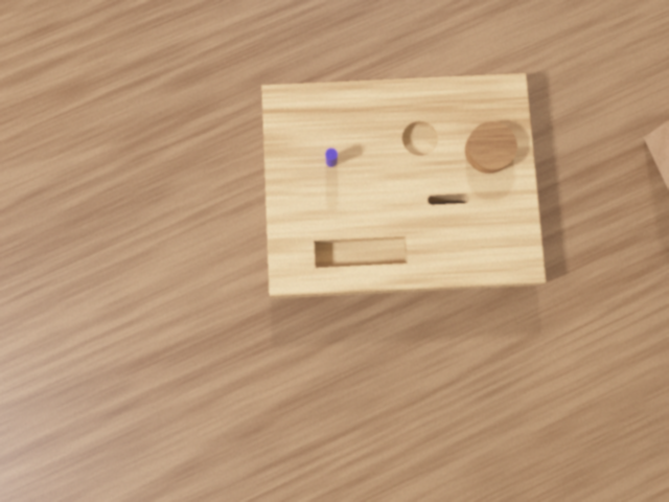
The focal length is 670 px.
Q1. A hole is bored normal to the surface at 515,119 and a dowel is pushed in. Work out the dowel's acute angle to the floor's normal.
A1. 0°

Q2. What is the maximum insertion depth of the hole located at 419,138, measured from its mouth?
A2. 0.5cm

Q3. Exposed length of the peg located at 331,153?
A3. 1.2cm

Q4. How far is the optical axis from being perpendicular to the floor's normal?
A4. 82°

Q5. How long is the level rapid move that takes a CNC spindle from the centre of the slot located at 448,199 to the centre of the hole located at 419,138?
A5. 2.9cm

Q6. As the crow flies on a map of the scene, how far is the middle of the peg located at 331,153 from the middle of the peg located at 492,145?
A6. 6.6cm

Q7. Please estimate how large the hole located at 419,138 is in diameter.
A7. 1.5cm

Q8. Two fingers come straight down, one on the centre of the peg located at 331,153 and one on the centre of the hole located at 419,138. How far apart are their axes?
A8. 3.9cm

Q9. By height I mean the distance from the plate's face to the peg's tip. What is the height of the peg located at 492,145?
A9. 0.7cm

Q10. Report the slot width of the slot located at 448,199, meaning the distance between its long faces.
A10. 0.4cm

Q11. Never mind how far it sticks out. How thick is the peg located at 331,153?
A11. 0.5cm

